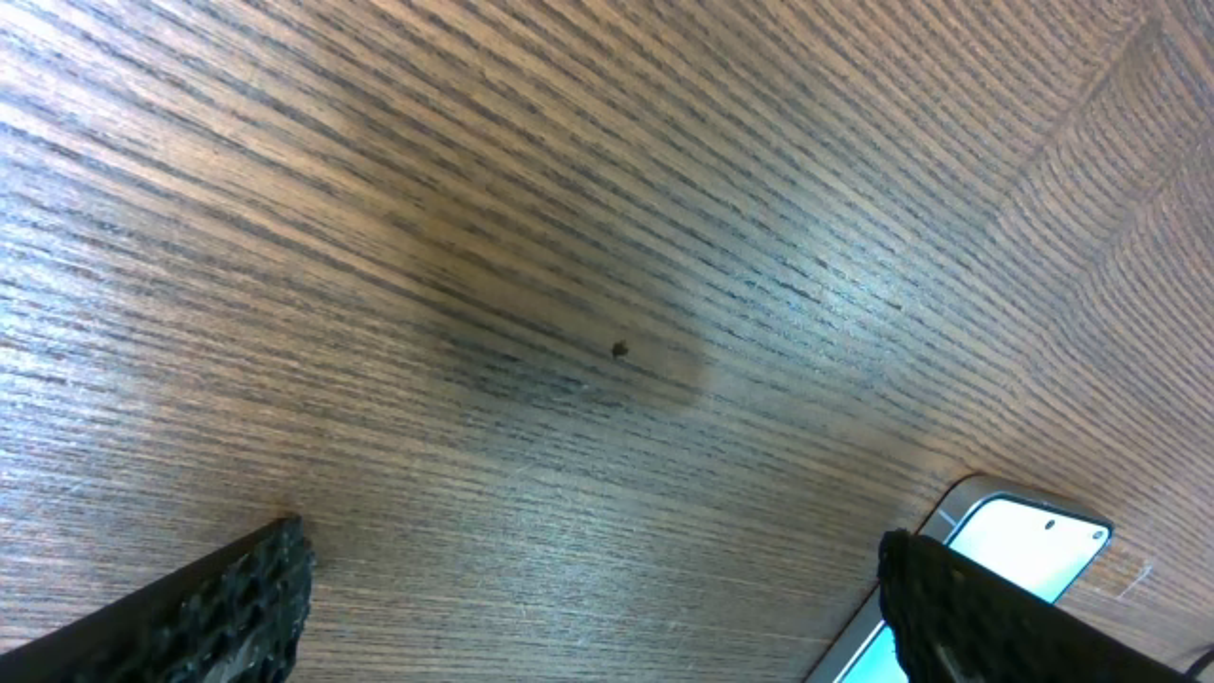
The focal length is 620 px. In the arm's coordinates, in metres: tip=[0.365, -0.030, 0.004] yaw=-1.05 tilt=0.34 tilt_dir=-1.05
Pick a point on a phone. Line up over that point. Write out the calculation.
Phone: at (1027, 532)
Where the gripper would land: (568, 486)
Offset right in the picture ~ 0.122 m
Offset up in the picture ~ -0.042 m
Picture right, in the arm's axes = (cos(yaw), sin(yaw)) = (cos(-1.05), sin(-1.05)) = (0.498, -0.867)
Picture up, in the arm's axes = (-sin(yaw), cos(yaw)) = (0.867, 0.498)
Move = offset right * picture right + offset up * picture up = 0.122 * (0.498, -0.867) + (-0.042) * (0.867, 0.498) = (0.024, -0.127) m
Goal = tip + move = (0.365, -0.030) + (0.024, -0.127) = (0.389, -0.157) m
Length of the move = sqrt(0.024**2 + (-0.127)**2) = 0.129 m
Lined up before moving (within 0.02 m)? 0.129 >= 0.02, so no
